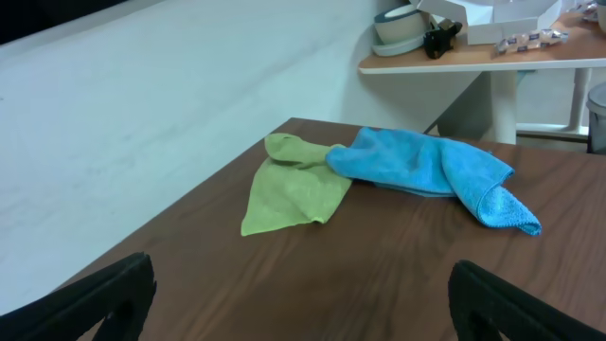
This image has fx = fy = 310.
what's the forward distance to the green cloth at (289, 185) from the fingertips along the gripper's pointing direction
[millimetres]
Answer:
406 millimetres
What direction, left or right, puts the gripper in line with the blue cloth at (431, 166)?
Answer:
Right
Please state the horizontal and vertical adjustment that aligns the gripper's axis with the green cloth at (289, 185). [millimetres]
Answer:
Left 22 millimetres; down 177 millimetres
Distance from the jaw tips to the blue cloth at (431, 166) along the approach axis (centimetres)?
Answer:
32.1 centimetres
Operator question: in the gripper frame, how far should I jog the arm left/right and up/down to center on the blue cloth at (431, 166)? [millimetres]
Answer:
Right 181 millimetres; down 103 millimetres
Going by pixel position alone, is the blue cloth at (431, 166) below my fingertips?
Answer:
No
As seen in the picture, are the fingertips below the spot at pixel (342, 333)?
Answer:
No
